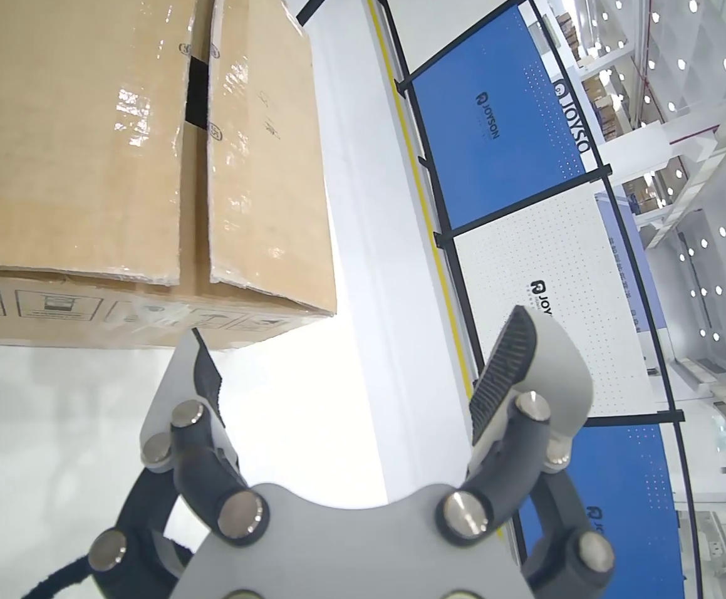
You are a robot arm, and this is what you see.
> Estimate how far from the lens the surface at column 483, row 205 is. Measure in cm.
226.4
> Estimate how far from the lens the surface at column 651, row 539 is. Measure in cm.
154.6
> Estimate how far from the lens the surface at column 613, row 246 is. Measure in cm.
175.4
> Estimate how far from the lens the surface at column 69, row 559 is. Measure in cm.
21.0
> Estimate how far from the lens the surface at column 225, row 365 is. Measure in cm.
34.1
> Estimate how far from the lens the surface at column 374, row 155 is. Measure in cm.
200.8
